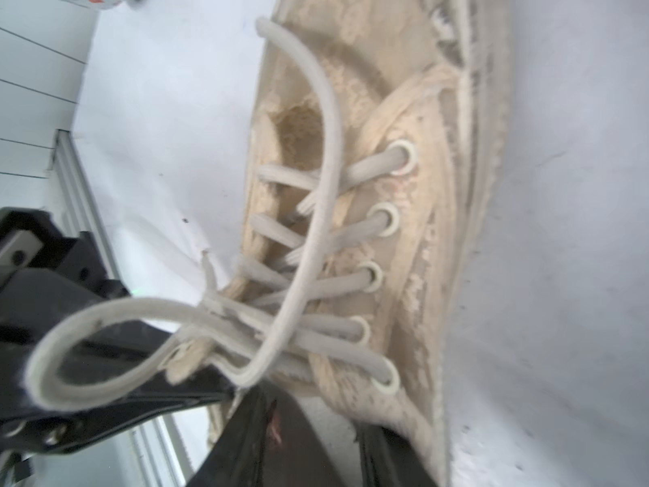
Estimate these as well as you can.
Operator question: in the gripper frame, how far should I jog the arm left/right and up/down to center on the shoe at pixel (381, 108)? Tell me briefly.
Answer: You'd move 0.8 in to the right and 3.3 in up.
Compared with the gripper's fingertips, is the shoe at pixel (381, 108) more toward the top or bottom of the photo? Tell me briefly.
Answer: The shoe at pixel (381, 108) is nearer the top of the photo than the gripper's fingertips.
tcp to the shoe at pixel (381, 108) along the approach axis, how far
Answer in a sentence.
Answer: Along the gripper's pointing direction, the shoe at pixel (381, 108) lies ahead of the fingertips by 0.9 in.
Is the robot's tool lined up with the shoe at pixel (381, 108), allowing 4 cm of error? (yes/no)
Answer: no
